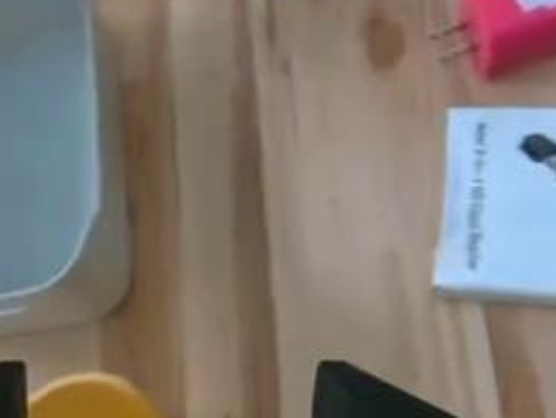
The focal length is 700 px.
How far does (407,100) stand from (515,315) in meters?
0.12

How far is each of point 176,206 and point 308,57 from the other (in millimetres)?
104

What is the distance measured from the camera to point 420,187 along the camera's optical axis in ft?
1.15

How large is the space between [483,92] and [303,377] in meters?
0.16

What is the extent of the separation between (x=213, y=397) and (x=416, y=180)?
139 mm

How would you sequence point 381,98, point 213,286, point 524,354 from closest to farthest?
point 524,354 → point 213,286 → point 381,98

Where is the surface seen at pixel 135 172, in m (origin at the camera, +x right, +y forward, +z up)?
(-0.077, 0.374, 0.020)

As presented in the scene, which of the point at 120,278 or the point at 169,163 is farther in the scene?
the point at 169,163

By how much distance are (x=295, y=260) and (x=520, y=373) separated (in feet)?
0.35

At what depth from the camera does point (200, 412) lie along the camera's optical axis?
0.32 metres

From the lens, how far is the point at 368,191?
354mm

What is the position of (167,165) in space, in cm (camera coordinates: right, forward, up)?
(-5.9, 37.3, 2.3)

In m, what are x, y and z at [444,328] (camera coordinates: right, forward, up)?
(0.070, 0.325, -0.053)

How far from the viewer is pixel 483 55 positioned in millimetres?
353

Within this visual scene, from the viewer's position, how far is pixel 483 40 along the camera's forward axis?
346 mm

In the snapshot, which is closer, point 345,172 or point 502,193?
point 502,193

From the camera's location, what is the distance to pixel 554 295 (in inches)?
12.25

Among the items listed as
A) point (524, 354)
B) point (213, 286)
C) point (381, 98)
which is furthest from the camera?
point (381, 98)

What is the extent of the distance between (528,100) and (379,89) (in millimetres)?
66

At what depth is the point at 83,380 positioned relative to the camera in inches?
9.84

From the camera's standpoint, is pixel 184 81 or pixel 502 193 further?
pixel 184 81

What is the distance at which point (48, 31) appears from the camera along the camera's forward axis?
399 mm

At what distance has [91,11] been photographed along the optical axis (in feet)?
1.16
